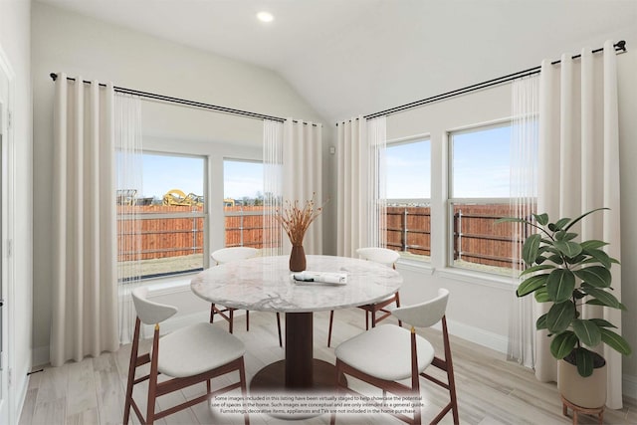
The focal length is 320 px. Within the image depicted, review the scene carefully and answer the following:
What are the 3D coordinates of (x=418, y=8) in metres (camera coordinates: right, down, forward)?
(0.81, -1.65, 2.56)

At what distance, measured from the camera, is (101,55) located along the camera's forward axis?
281cm

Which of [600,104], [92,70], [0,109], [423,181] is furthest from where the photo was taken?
[423,181]

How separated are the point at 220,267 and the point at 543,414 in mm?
2283

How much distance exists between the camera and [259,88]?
3773 millimetres

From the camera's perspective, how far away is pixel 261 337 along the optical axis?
3.00 m

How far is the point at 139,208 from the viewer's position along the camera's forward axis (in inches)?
114

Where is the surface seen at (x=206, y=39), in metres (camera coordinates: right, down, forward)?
(-1.11, -1.71, 3.13)

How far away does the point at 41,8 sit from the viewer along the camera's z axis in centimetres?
255

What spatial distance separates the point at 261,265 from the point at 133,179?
1.48 metres

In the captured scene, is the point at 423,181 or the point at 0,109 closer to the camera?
the point at 0,109

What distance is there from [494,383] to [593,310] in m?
0.81

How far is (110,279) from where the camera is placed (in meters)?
2.71

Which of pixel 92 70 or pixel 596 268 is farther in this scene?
pixel 92 70

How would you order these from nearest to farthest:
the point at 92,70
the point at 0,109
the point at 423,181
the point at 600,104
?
the point at 0,109 < the point at 600,104 < the point at 92,70 < the point at 423,181

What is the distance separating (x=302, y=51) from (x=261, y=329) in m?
2.96

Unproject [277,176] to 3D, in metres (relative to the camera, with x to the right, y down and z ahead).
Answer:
(-0.50, -0.43, 3.83)

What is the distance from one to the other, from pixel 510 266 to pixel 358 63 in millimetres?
2465

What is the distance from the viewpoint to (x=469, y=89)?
2.78m

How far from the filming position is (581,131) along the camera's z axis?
2113mm

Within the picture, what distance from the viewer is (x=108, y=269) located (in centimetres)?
271

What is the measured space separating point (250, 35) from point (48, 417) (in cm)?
332

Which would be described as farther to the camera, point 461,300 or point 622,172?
point 461,300
